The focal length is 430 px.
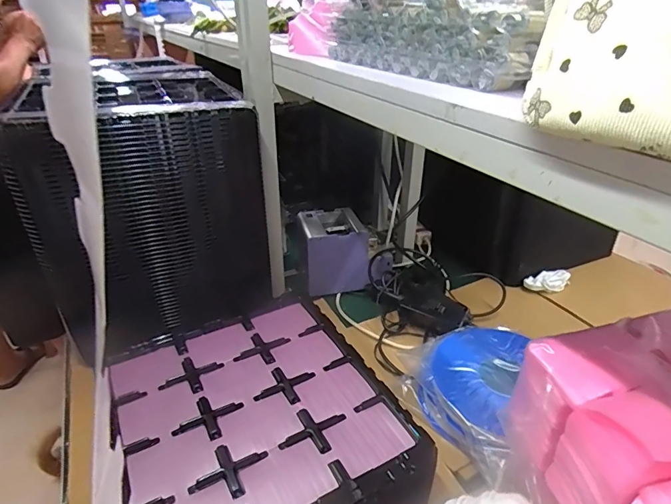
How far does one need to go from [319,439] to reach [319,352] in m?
0.142

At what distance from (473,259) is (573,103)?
1131 mm

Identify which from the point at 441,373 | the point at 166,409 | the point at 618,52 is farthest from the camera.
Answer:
the point at 441,373

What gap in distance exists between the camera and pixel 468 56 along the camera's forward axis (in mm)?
400

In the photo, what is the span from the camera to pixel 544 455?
0.438 meters

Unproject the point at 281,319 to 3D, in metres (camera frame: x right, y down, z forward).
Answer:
(-0.086, 0.108, 0.697)

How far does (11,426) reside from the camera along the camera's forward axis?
144.0cm

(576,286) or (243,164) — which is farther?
(576,286)

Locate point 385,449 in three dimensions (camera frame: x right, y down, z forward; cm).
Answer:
(5.8, 23.1, 50.8)

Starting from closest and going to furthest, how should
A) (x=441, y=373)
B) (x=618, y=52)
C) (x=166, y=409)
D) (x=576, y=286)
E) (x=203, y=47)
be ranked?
(x=618, y=52) → (x=166, y=409) → (x=441, y=373) → (x=576, y=286) → (x=203, y=47)

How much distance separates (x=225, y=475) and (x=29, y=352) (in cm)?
155.1

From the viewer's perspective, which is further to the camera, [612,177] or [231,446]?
[231,446]

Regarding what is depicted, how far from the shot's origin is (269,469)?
0.492 m

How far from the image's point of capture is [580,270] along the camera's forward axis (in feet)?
3.236

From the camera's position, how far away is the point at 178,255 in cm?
75.8

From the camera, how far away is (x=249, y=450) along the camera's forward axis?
505 mm

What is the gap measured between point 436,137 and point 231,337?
44.4 centimetres

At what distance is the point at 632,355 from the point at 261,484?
391mm

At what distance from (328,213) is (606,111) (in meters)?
0.738

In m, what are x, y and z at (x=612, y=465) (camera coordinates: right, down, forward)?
(0.205, 0.157, 0.322)

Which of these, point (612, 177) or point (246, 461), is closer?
point (612, 177)

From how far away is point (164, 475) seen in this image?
480mm

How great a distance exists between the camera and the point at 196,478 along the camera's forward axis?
0.476 m
